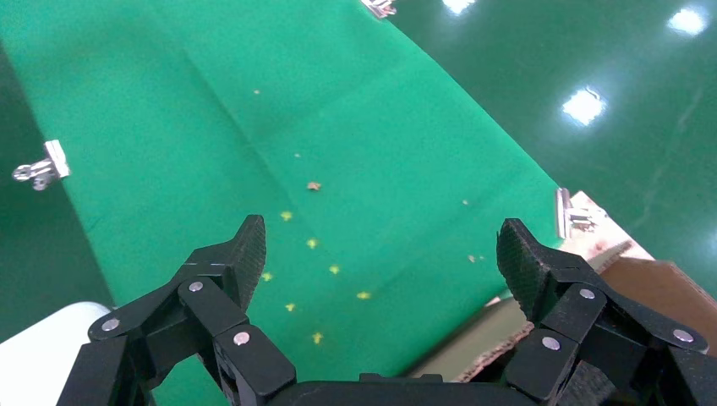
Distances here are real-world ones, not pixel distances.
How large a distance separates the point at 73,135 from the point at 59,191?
95 mm

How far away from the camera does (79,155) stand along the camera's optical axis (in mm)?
571

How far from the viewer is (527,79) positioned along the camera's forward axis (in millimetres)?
576

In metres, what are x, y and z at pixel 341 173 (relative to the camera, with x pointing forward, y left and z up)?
(0.532, 0.029, 0.048)

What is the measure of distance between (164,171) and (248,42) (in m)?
0.267

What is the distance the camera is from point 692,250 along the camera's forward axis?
0.479 metres

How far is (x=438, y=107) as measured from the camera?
1.845 feet

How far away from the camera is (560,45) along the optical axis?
59.5 centimetres

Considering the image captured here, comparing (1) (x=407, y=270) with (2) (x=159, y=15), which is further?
(2) (x=159, y=15)

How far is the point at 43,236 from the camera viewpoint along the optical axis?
0.536m

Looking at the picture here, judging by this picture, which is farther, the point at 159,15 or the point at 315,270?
the point at 159,15

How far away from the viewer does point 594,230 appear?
49.0 centimetres

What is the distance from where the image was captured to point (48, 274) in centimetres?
51.7

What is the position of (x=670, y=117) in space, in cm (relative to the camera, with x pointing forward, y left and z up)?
(54.4, -46.1, 13.4)

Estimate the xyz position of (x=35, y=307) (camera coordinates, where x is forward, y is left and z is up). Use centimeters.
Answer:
(50.2, 44.7, -13.8)

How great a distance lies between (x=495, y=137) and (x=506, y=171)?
5.5cm

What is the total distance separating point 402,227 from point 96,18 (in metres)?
0.697

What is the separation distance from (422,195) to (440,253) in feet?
0.275

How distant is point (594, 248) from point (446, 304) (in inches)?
8.36

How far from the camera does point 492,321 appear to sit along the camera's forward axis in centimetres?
41.7
